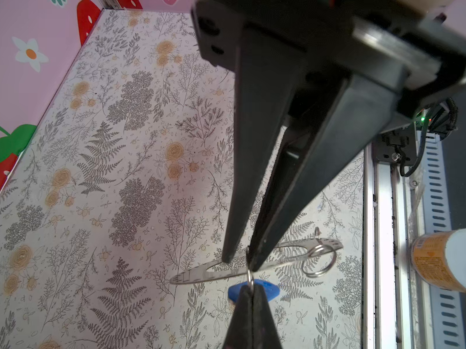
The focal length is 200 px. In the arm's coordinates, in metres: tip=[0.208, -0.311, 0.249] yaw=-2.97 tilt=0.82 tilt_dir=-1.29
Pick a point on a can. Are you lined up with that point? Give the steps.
Can: at (462, 261)
Spot straight below the gripper: (268, 270)
Offset right in the image ≈ 0.247 m
Offset up in the image ≈ 0.012 m
Image right, in the arm's axes = (cos(yaw), sin(yaw)) = (cos(-2.97), sin(-2.97)) = (-0.985, -0.171)
Image up, in the arm's axes = (-sin(yaw), cos(yaw)) = (0.171, -0.985)
Move = offset right · image right + offset up · image up = 0.247 · (-0.985, -0.171) + 0.012 · (0.171, -0.985) = (-0.241, -0.054) m
Goal = tip + move = (0.208, -0.311) + (-0.241, -0.054) = (-0.033, -0.365) m
Length of the move = √((-0.241)² + (-0.054)²) = 0.247 m
Lined up (within 0.02 m)? 0.247 ≥ 0.02, so no
